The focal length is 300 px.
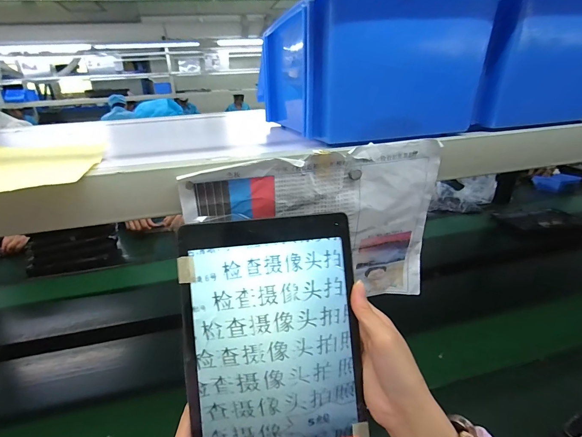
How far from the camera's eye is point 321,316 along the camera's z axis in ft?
0.97

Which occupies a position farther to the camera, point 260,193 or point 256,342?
point 260,193

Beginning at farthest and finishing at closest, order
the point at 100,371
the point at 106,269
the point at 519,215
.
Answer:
the point at 519,215
the point at 106,269
the point at 100,371

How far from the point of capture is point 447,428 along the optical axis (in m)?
0.26

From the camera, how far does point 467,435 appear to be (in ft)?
0.83

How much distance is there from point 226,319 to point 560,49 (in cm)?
45.6

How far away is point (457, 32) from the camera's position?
331mm

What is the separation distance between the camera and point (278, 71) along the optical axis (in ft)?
1.56

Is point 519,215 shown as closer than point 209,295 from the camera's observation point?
No

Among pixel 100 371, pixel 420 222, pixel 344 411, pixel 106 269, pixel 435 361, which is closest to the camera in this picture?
pixel 344 411

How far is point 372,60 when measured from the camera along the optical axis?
0.33 metres

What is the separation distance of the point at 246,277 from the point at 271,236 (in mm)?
46

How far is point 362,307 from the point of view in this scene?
286 millimetres

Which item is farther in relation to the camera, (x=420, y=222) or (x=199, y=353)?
(x=420, y=222)

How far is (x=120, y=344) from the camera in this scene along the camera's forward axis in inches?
25.66

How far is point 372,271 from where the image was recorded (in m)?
0.42

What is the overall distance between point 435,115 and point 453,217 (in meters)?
1.19

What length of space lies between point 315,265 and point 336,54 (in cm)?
20.9

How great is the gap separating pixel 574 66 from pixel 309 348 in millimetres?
431

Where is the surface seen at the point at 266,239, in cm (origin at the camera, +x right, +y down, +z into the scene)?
(-2.5, 2.1, 29.1)

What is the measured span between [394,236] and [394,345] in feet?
0.53

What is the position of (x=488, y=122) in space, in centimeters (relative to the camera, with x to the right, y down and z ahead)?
(23.4, -11.4, 38.7)

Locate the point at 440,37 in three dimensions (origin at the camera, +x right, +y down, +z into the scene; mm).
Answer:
(153, -187, 333)
